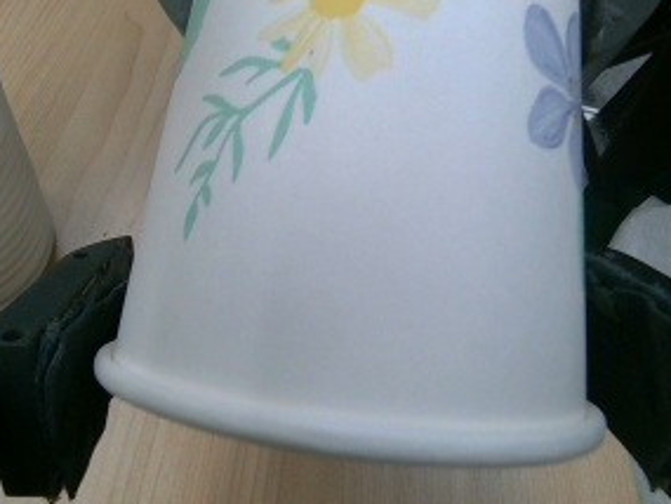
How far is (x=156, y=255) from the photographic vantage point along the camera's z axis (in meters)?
0.062

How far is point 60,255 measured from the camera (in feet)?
0.638

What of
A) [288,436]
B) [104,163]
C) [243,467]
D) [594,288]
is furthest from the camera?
[104,163]

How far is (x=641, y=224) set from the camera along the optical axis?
284 millimetres

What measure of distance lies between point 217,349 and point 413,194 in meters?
0.026

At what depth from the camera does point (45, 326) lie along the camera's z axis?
2.53 inches

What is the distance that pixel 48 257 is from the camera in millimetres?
191

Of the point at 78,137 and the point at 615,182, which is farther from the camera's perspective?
the point at 615,182

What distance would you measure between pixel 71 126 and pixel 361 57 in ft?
0.711

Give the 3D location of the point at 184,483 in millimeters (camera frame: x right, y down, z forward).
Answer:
(-50, 77, 164)

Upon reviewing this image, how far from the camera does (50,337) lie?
0.064 m

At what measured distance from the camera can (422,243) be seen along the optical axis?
54 mm

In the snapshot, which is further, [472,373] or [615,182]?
[615,182]

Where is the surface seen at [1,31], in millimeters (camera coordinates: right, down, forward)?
(-172, -114, 248)

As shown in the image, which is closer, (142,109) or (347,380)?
(347,380)

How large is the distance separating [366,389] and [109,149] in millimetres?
214

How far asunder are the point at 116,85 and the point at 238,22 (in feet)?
0.718

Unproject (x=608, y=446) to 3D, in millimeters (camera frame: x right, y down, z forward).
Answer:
(108, 77, 212)

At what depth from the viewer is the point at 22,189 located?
0.520 ft

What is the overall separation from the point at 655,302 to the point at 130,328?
2.88 inches

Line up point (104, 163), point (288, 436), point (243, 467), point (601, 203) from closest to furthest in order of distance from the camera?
1. point (288, 436)
2. point (243, 467)
3. point (104, 163)
4. point (601, 203)

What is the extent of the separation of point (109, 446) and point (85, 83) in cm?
17.5

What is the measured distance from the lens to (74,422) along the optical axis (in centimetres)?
6.9
